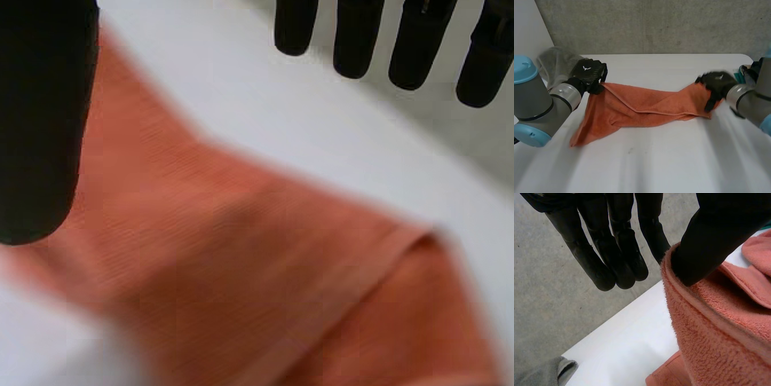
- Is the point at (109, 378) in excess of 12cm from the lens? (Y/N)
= Y
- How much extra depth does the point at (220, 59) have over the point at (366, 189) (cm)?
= 8.1
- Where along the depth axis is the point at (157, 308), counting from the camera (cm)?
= 22.1
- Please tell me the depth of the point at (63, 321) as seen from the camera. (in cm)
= 19.6
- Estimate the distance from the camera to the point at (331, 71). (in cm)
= 62.8
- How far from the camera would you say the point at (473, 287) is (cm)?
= 35.8
